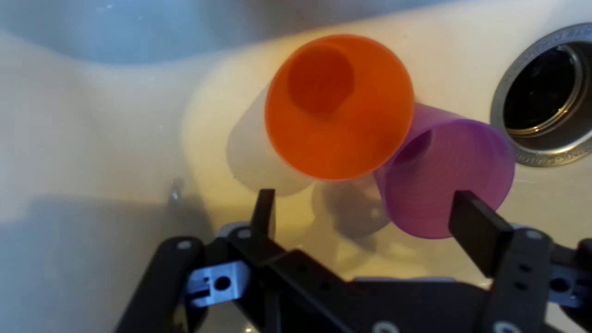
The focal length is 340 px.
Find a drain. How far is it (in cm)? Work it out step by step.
Pixel: (545, 94)
Endpoints: (541, 38), (541, 167)
Span in the image = 167 − 38 = 129 px
Physical span ≈ 9.4 cm
Distance from the camera = focal length × physical span ÷ span in the image = 340 × 9.4 ÷ 129 = 24.8 cm
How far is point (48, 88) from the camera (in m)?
0.209
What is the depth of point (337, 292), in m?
0.082
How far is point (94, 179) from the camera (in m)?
0.236
